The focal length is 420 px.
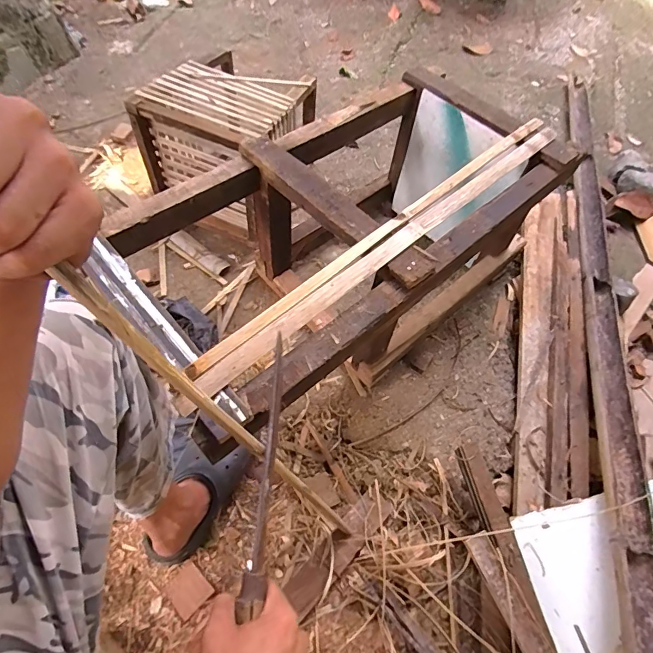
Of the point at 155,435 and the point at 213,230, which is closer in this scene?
the point at 155,435

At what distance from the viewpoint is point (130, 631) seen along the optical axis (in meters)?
0.70

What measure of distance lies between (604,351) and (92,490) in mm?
948

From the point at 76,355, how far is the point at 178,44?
71.40 inches

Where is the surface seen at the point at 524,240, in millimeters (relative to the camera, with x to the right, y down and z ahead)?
(500, -217, 1068)

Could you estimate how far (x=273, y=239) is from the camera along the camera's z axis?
956 mm

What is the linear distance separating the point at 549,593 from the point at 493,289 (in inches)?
25.97

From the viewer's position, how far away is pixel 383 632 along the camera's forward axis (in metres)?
0.69

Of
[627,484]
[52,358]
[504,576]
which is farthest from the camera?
[627,484]

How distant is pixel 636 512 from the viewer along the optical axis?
27.43 inches

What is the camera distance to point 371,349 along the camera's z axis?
84.7 centimetres

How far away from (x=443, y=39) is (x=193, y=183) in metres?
1.61

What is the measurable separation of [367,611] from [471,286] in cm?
67.5

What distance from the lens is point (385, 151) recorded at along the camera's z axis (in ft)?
4.46

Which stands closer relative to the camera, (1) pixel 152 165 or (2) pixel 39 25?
(1) pixel 152 165

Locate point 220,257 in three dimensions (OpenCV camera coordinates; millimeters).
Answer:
(-273, -177, 1089)

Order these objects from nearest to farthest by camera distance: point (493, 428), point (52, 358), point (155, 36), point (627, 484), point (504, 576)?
point (52, 358), point (504, 576), point (627, 484), point (493, 428), point (155, 36)

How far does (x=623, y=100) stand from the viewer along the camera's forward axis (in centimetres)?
157.3

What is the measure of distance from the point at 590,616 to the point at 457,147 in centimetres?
90.4

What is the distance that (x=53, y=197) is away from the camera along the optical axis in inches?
7.27

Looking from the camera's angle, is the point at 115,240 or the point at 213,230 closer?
the point at 115,240

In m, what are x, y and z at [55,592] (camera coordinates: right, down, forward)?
(-0.235, 0.230, 0.366)

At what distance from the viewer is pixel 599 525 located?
2.267ft
